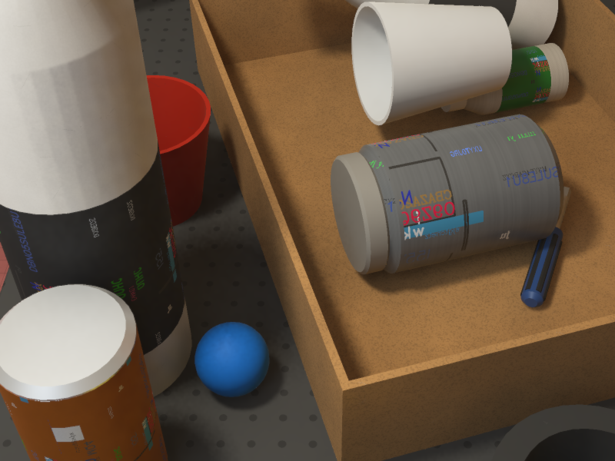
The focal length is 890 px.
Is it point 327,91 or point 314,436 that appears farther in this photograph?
point 327,91

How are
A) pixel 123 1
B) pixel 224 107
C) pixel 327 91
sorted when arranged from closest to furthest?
pixel 123 1
pixel 224 107
pixel 327 91

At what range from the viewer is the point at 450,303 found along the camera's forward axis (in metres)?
0.562

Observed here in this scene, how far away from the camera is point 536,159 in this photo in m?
0.542

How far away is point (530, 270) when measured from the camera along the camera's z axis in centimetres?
56.7

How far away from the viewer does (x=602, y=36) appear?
0.682 m

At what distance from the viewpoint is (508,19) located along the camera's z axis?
697 mm

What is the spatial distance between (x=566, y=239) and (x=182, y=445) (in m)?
0.290

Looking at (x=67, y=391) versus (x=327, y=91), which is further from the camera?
(x=327, y=91)

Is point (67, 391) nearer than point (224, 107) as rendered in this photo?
Yes

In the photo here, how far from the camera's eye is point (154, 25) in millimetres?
809

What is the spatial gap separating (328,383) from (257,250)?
0.162m

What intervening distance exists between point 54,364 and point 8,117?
0.107m

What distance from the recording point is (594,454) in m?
0.458

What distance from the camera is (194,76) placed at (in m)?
0.751

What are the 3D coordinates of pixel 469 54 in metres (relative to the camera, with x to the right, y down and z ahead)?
(0.110, -0.120, 0.603)

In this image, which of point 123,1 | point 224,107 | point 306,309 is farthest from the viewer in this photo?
point 224,107

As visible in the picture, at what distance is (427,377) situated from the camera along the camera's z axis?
443mm

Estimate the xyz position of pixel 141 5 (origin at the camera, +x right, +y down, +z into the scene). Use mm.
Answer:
(-156, -211, 834)

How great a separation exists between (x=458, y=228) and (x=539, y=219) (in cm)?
5.5

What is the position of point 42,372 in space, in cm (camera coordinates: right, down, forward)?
(-11.4, 6.1, 38.3)

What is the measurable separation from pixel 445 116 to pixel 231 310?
0.250 metres

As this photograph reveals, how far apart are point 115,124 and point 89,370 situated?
108 millimetres
